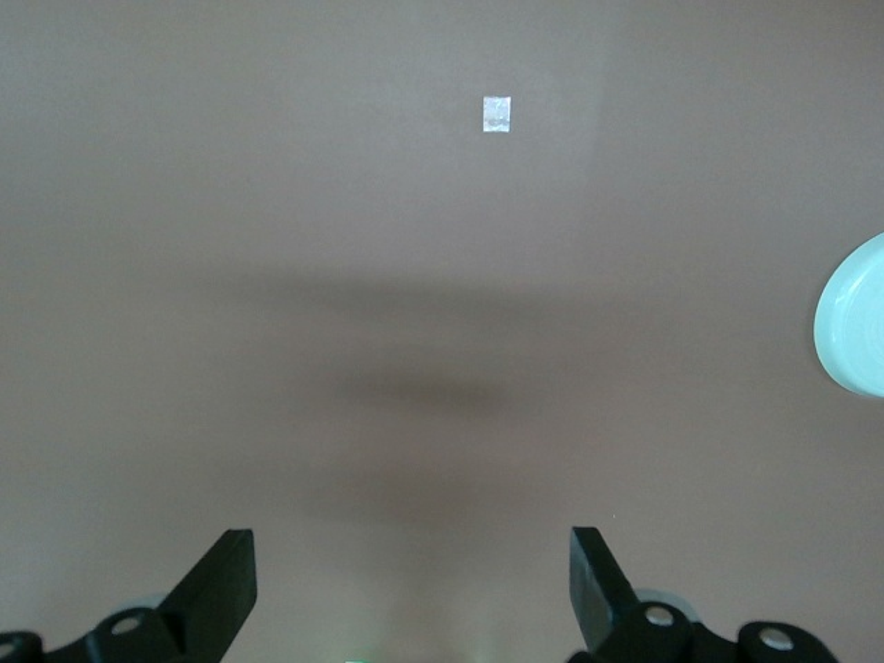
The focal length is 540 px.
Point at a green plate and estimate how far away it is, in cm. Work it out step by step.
Pixel: (855, 332)
Edges: (848, 256), (848, 390)
Size in pixels = 390 − 256 = 134 px
Physical size ≈ 14.0 cm
Depth = focal length × physical size / size in pixels = 540 × 14.0 / 134 = 56.4 cm
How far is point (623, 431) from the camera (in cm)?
56.9
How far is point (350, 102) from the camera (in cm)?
47.6
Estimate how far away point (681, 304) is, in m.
0.53
